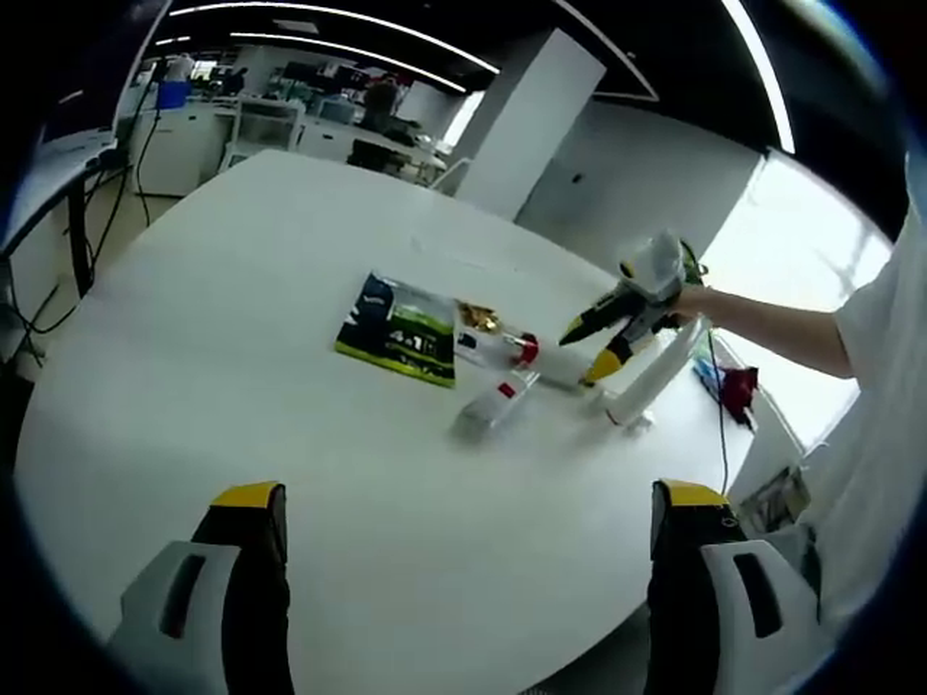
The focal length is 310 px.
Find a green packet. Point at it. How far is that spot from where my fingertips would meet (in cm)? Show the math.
Where the fingertips would meet: at (464, 465), depth ≈ 12.4 cm
Green packet: at (397, 329), depth ≈ 30.9 cm
Forward = object depth - fingertip depth = 30.9 - 12.4 = 18.5 cm
Right of the fingertips ≈ -7.2 cm
Down from the fingertips ≈ -6.9 cm
Distance = √(forward² + right² + down²) = √(18.5² + (-7.2)² + (-6.9)²) = 21.0 cm
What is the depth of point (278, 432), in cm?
17.1
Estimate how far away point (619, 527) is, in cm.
23.8
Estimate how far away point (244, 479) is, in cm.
13.4
